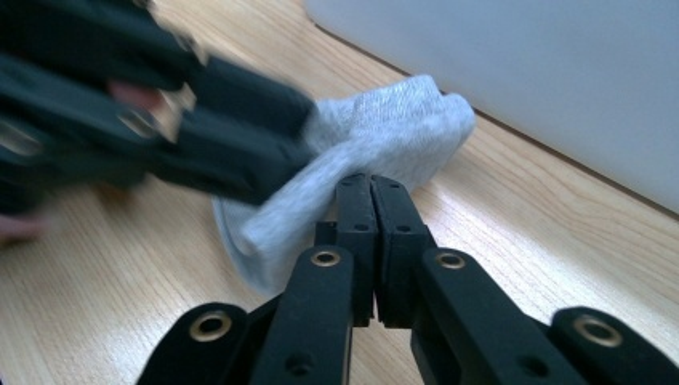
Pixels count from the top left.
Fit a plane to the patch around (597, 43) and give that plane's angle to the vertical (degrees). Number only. 5
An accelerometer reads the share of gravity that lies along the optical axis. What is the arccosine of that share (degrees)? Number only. 30
